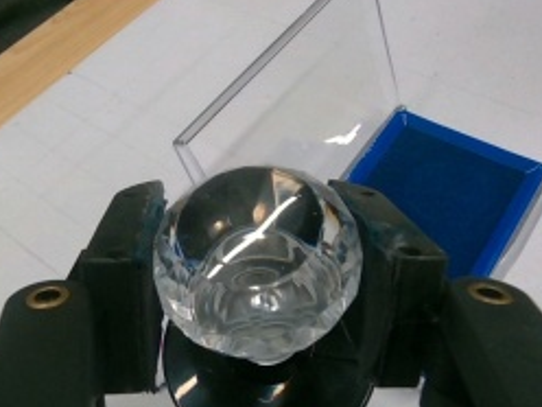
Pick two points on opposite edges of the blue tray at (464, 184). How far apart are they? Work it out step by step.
Actual size ≈ 8.3 cm
Edge pixels: (371, 145), (516, 231)
Size in the image = sqrt((516 - 371)^2 + (231 - 145)^2) = 169 px
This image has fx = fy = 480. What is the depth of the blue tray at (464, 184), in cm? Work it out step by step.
Depth = focal length * actual size / size in the image = 480 * 8.3 / 169 = 23.6 cm
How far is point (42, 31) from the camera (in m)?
0.413
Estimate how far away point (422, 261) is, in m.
0.080
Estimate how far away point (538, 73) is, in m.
0.294
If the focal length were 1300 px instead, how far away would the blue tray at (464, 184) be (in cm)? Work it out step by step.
Depth = focal length * actual size / size in the image = 1300 * 8.3 / 169 = 63.8 cm
